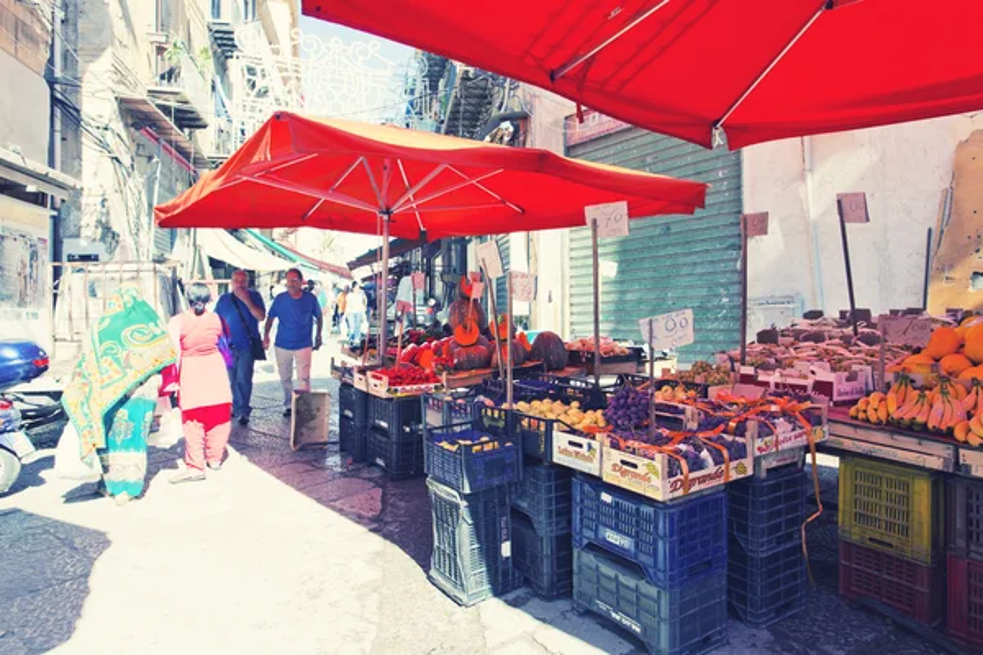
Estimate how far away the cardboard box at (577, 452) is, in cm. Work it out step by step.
Endpoints: (551, 445), (601, 459)
Real size ≈ 27.5 cm
Size in the image = √((601 − 551)² + (459 − 445)²) = 52 px
Focal length ≈ 610 px
Distance from the camera = focal length × real size / size in the image = 610 × 27.5 / 52 = 322.6 cm
